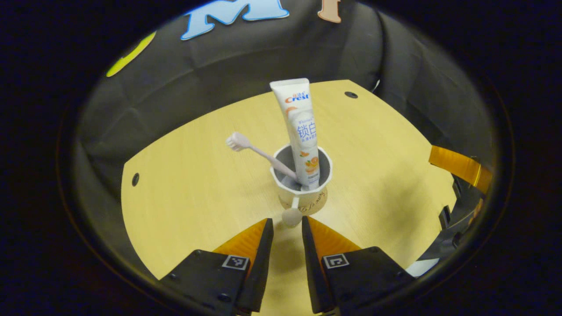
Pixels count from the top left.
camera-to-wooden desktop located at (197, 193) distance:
0.276 meters.
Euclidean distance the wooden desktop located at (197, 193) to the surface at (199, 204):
0.031 meters.
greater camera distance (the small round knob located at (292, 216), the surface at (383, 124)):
The surface at (383, 124).
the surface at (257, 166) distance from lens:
0.309 meters.
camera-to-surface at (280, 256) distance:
0.199 meters.
